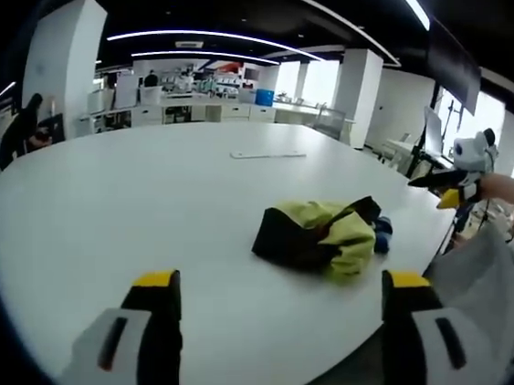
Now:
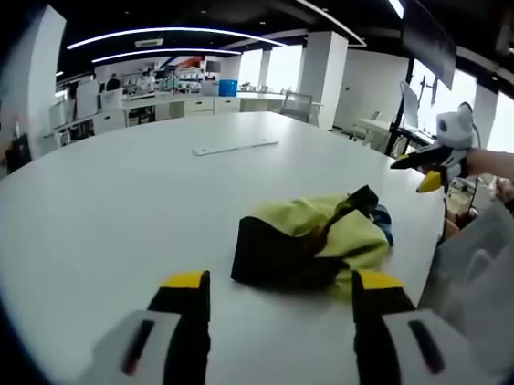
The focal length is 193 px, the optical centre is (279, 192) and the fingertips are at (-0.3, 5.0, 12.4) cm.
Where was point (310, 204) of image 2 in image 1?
[322, 205]
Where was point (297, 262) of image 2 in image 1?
[305, 246]
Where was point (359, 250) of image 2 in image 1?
[351, 241]
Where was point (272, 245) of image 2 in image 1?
[287, 232]
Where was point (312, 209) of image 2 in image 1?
[322, 209]
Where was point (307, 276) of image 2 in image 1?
[311, 258]
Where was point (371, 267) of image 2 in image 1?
[361, 256]
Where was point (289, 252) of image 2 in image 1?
[299, 238]
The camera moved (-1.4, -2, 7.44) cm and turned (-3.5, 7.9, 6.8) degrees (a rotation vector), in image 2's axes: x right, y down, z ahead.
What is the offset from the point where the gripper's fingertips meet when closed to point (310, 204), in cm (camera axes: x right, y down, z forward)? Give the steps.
In image 1: (322, 205)
Lens distortion: small
Corrected for the turn = (322, 205) rotated by (3.5, -7.9, -6.8) degrees = (295, 190)
Shift in x = 295 − 310 = -15 px
Pixels from centre = 295 − 279 = 16 px
Depth = (focal length × move right − pixels from centre × move ahead) ÷ shift = (193 × (-1.4) − 16 × 7.44) ÷ (-15) = (-270.2 − 119.04) ÷ (-15) = -389.24 ÷ (-15) = 25.9 cm
Right of the camera = (x − centre x) × depth ÷ focal length = (310 − 279) × 25.9 ÷ 193 = 4.2 cm
Down from the camera = (y − centre y) × depth ÷ focal length = (204 − 192) × 25.9 ÷ 193 = 1.6 cm
Offset = (right, down, depth) − fingertips = (4.2, 1.6, 25.9) − (-0.3, 5.0, 12.4) = (4.5, -3.4, 13.5) cm
Between the fingers? no
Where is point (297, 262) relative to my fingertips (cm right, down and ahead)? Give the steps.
In image 1: (305, 246)
Lens distortion: small
Corrected for the turn = (305, 246) rotated by (3.5, -7.9, -6.8) degrees = (283, 231)
Shift in y = 231 − 262 = -31 px
Pixels from centre = 231 − 192 = 39 px
Depth = (focal length × move down − pixels from centre × move ahead) ÷ shift = (193 × (-2) − 39 × 7.44) ÷ (-31) = (-386 − 290.16) ÷ (-31) = -676.16 ÷ (-31) = 21.8 cm
Right of the camera ≈ 2.1 cm
Down from the camera ≈ 8.3 cm
Offset = (right, down, depth) − fingertips = (2.1, 8.3, 21.8) − (-0.3, 5.0, 12.4) = (2.4, 3.3, 9.4) cm
Between the fingers? no
